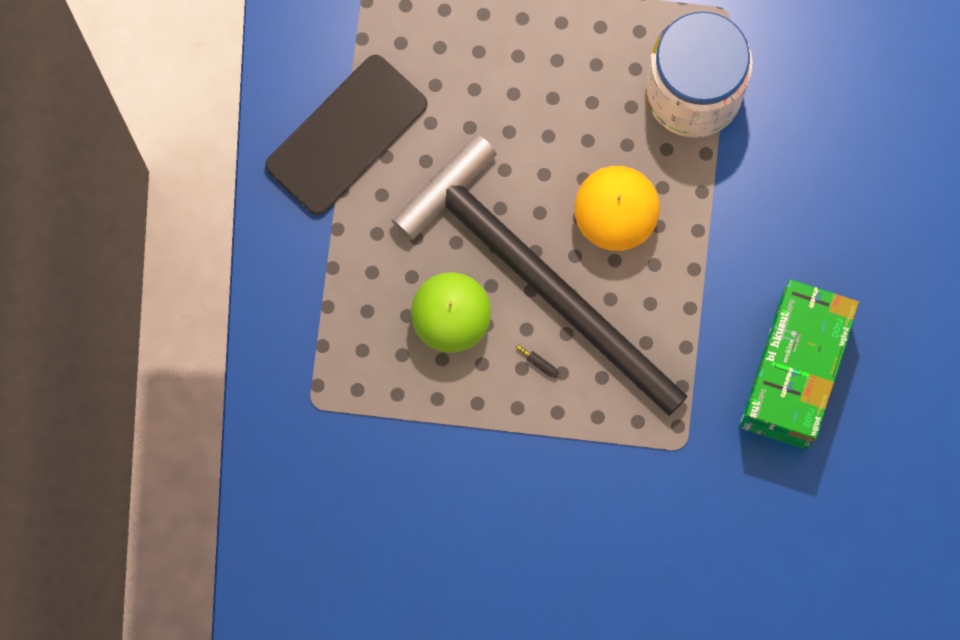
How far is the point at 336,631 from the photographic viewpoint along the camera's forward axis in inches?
96.74

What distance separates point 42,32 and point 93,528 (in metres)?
0.657

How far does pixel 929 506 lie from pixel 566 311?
14.43 inches

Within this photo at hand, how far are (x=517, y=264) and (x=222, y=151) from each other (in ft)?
3.213

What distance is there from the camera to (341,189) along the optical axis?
2522 millimetres

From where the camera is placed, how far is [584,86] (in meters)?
2.549

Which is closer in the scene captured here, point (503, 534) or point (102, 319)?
point (503, 534)

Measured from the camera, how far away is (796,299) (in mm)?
2440

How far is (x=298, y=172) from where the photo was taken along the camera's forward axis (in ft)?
8.286

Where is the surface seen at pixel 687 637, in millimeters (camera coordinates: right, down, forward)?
(183, 280, 2456)

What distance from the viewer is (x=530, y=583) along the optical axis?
2465 millimetres

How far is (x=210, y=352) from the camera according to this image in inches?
131.83

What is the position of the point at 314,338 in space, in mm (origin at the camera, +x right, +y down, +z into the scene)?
(-149, 17, 2507)

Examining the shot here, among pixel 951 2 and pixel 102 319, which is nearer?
pixel 951 2

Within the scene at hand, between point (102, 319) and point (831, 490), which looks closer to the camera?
point (831, 490)

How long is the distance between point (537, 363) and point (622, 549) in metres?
0.182

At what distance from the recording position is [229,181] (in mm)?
3389
